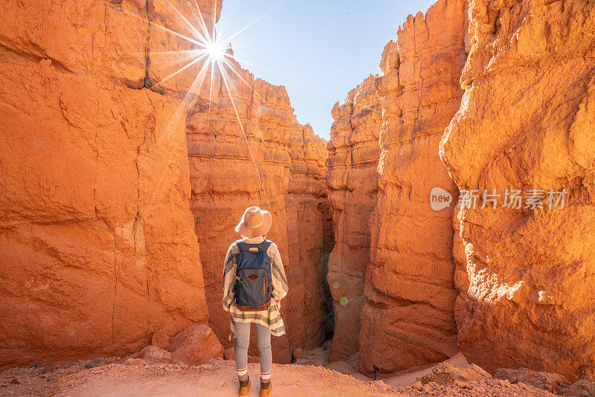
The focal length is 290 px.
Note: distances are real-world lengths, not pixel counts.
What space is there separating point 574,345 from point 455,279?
2296 millimetres

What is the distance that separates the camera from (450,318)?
19.7ft

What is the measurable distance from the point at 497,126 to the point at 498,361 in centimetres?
345

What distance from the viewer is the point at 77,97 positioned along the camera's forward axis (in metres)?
3.77

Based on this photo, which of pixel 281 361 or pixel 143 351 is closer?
pixel 143 351

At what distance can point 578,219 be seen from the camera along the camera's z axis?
3.53 metres

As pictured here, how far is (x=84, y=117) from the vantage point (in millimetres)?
3826

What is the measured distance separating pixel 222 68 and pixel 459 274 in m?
8.83

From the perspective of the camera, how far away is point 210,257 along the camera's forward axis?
8.73m

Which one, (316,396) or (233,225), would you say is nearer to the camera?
(316,396)

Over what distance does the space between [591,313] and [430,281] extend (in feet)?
10.1

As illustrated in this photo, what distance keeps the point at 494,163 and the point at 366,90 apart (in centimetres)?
863

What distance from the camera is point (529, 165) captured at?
12.8ft

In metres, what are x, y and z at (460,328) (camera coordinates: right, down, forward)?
(2.96, 2.35, 5.20)

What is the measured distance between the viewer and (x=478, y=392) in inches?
113

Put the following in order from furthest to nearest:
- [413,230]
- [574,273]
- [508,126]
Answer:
[413,230] → [508,126] → [574,273]

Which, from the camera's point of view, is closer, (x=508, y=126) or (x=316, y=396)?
(x=316, y=396)

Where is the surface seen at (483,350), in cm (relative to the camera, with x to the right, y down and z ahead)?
(290, 237, 449)

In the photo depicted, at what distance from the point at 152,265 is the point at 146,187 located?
1.22 meters

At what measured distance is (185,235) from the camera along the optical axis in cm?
489

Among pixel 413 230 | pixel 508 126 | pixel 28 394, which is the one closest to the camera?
pixel 28 394

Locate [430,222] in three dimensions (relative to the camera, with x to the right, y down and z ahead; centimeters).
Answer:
(301, 55, 652)

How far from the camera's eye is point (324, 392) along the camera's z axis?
284 centimetres
